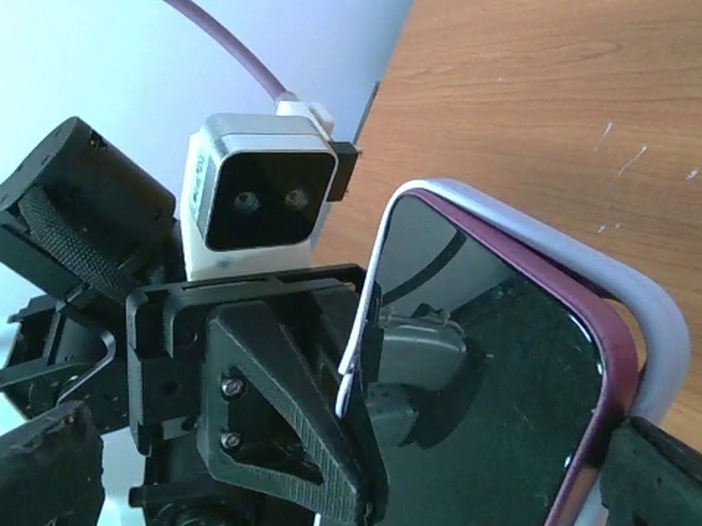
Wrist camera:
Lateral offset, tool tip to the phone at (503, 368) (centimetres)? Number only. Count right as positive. 2.7
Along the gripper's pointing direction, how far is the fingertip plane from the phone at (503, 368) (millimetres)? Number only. 13
